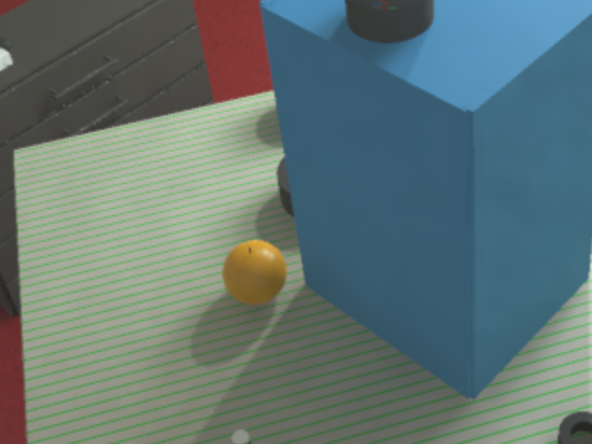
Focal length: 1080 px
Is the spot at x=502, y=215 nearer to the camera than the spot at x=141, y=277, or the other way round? the spot at x=502, y=215
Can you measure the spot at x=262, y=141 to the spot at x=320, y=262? around 0.33 metres
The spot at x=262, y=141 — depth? around 1.62 metres
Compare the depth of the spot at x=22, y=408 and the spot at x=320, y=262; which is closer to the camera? the spot at x=320, y=262
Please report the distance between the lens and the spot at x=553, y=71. around 1.03 metres
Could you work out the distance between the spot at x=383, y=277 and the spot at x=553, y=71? around 0.34 metres
